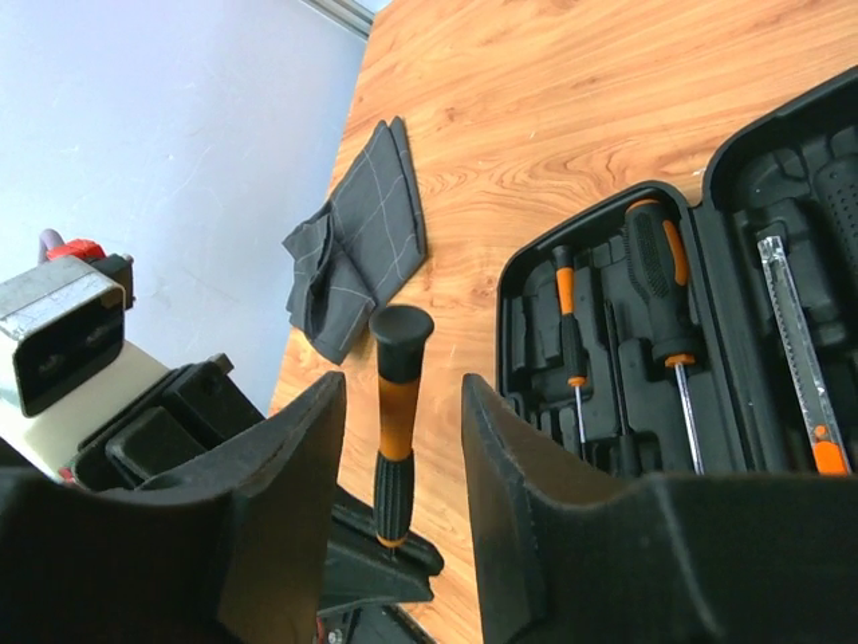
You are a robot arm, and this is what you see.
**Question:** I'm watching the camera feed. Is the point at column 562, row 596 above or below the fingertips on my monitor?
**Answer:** The point at column 562, row 596 appears below the fingertips in the image.

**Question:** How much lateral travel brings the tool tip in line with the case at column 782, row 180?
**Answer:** Relative to the jaws, the side-to-side position of the case at column 782, row 180 is 18.9 cm to the right.

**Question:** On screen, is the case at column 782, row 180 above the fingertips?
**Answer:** Yes.

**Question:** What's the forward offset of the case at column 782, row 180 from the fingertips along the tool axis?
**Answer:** Ignoring sideways offset, the case at column 782, row 180 is ahead of the fingertips along the gripper's pointing direction by 14.3 cm.

